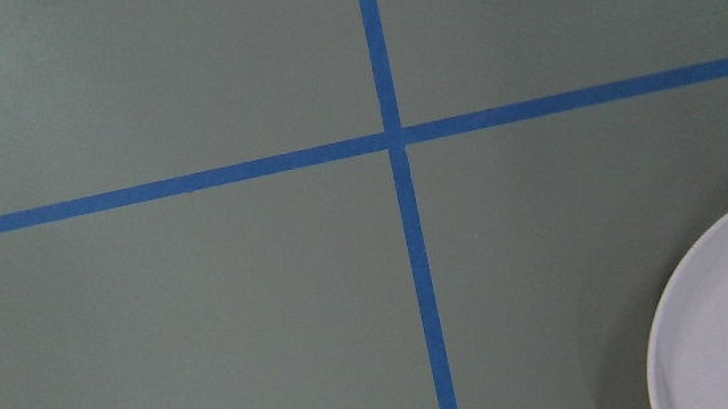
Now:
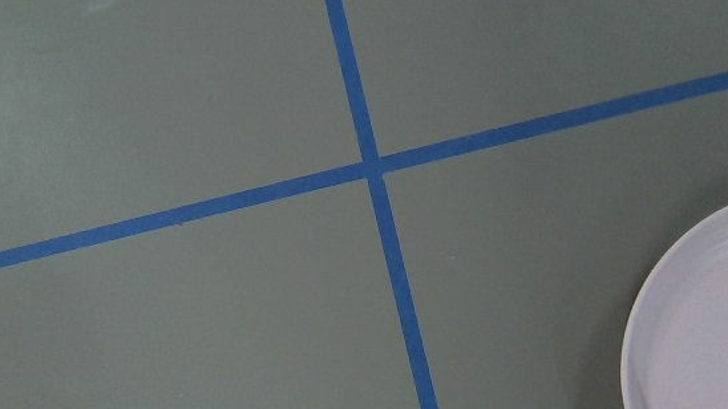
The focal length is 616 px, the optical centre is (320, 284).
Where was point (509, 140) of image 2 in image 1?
[539, 114]
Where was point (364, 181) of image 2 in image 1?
[386, 152]
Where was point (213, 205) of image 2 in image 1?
[225, 172]
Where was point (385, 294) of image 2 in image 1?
[404, 271]
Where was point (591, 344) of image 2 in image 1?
[616, 330]
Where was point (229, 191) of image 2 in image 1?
[243, 159]
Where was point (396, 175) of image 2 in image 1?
[419, 148]
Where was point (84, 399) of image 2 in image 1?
[86, 371]
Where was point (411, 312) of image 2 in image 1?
[429, 291]
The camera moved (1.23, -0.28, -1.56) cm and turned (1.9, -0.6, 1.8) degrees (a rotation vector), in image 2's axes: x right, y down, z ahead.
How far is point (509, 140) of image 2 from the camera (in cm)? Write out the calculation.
In image 1: (539, 114)
Lens distortion: small
Corrected for the turn = (539, 114) rotated by (-1.9, 0.6, -1.8) degrees = (539, 128)
Parallax in x = 539 - 509 = 30 px
Pixels from centre = 539 - 320 = 219 px
Depth = (focal length * move right - pixels from centre * move ahead) / parallax = (616 * 1.23 - 219 * (-1.56)) / 30 = (757.68 - (-341.64)) / 30 = 1099.32 / 30 = 36.6 cm
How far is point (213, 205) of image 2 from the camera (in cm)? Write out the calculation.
In image 1: (225, 172)
Lens distortion: small
Corrected for the turn = (225, 172) rotated by (-1.9, 0.6, -1.8) degrees = (229, 196)
Parallax in x = 229 - 213 = 16 px
Pixels from centre = 229 - 320 = -91 px
Depth = (focal length * move right - pixels from centre * move ahead) / parallax = (616 * 1.23 - (-91) * (-1.56)) / 16 = (757.68 - 141.96) / 16 = 615.72 / 16 = 38.5 cm
